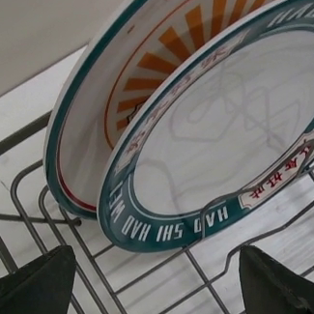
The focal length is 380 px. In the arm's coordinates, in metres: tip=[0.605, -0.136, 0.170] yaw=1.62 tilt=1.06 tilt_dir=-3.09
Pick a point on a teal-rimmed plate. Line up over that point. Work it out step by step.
Teal-rimmed plate: at (243, 121)
Spot straight below the gripper: (160, 265)
Offset right in the picture ≈ 0.049 m
Offset up in the picture ≈ 0.077 m
Picture right, in the arm's axes = (cos(yaw), sin(yaw)) = (cos(1.62), sin(1.62)) = (-0.049, 0.999)
Picture up, in the arm's axes = (-sin(yaw), cos(yaw)) = (-0.999, -0.049)
Move = offset right * picture right + offset up * picture up = 0.049 * (-0.049, 0.999) + 0.077 * (-0.999, -0.049) = (-0.079, 0.045) m
Target = tip + move = (0.605, -0.136) + (-0.079, 0.045) = (0.526, -0.091) m
Length of the move = sqrt((-0.079)^2 + 0.045^2) = 0.091 m
Lined up already (within 0.02 m)? 0.091 >= 0.02, so no
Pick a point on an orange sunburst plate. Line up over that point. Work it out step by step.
Orange sunburst plate: at (132, 82)
Spot straight below the gripper: (160, 265)
Offset right in the picture ≈ -0.008 m
Offset up in the picture ≈ 0.066 m
Picture right, in the arm's axes = (cos(yaw), sin(yaw)) = (cos(1.62), sin(1.62)) = (-0.049, 0.999)
Picture up, in the arm's axes = (-sin(yaw), cos(yaw)) = (-0.999, -0.049)
Move = offset right * picture right + offset up * picture up = -0.008 * (-0.049, 0.999) + 0.066 * (-0.999, -0.049) = (-0.066, -0.011) m
Target = tip + move = (0.605, -0.136) + (-0.066, -0.011) = (0.539, -0.147) m
Length of the move = sqrt((-0.066)^2 + (-0.011)^2) = 0.067 m
Lined up already (within 0.02 m)? 0.067 >= 0.02, so no
